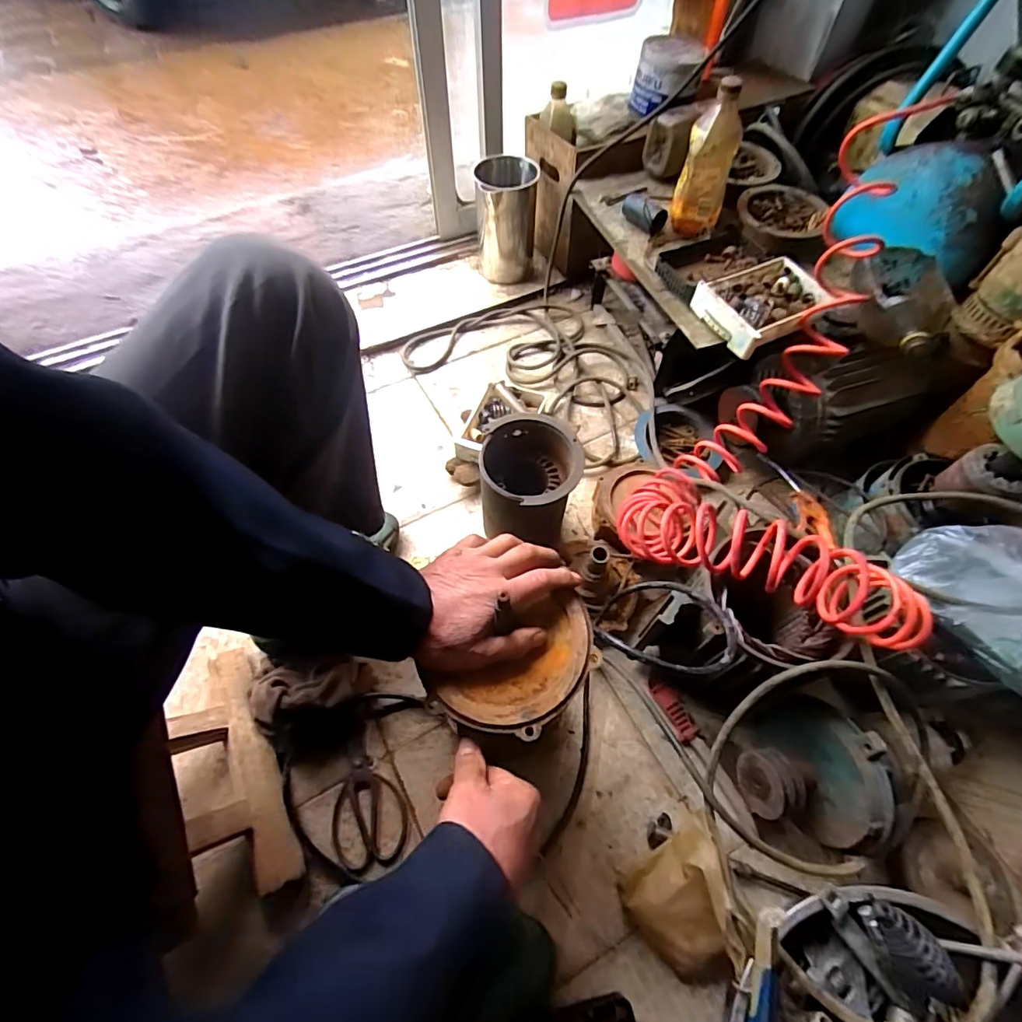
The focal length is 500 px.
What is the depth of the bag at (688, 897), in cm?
53.2
